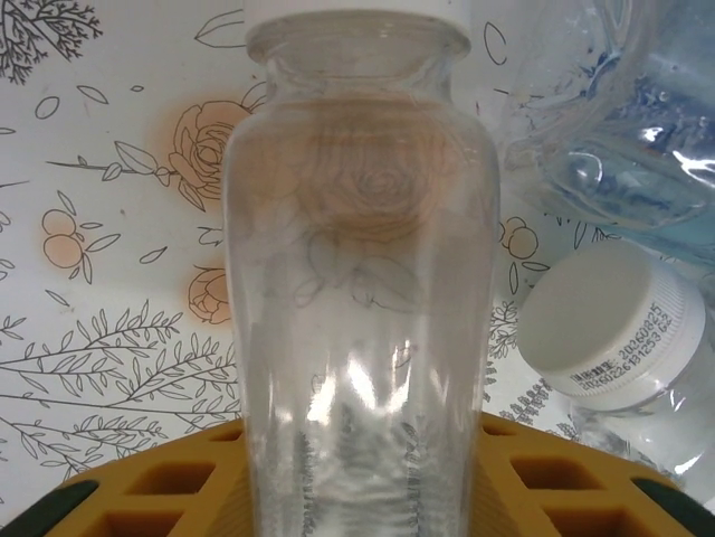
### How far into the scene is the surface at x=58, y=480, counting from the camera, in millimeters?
~140mm

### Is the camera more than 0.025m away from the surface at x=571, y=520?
yep

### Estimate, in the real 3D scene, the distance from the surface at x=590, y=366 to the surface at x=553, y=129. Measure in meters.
~0.064m

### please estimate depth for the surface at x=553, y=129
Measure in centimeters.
~12.0cm

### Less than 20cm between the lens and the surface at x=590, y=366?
yep

